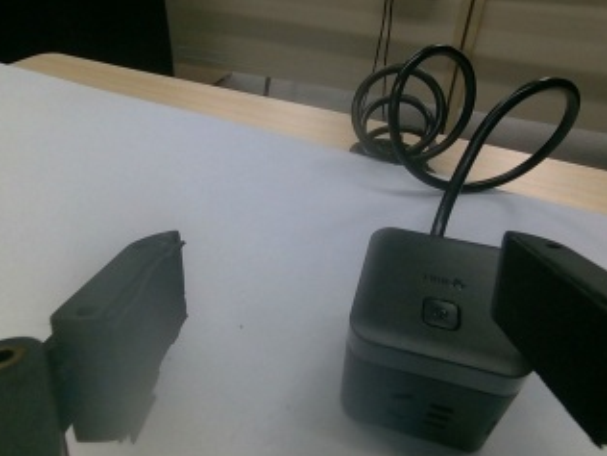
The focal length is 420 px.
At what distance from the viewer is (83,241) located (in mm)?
253

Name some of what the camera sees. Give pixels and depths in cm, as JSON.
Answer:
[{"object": "cube", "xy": [433, 324], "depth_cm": 13.8}]

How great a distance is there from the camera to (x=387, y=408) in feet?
0.52

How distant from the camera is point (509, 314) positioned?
94 mm

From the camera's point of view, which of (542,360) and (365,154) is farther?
(365,154)

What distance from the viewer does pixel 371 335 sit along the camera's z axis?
13.6cm

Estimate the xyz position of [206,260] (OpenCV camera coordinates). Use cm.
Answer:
(-5.6, 1.9, 24.1)

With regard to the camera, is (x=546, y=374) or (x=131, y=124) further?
(x=131, y=124)

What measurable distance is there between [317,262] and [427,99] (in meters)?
1.19

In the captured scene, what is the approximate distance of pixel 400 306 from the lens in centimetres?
14.4

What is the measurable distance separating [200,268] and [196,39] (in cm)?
156.1

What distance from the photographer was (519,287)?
90 mm

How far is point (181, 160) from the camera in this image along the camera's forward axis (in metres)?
0.32

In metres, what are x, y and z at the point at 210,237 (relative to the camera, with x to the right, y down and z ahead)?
(-0.057, 0.006, 0.256)

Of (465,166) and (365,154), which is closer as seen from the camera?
(465,166)

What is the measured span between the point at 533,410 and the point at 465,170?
118 mm

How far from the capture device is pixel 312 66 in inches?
57.67

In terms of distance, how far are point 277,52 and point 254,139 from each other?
1263 mm
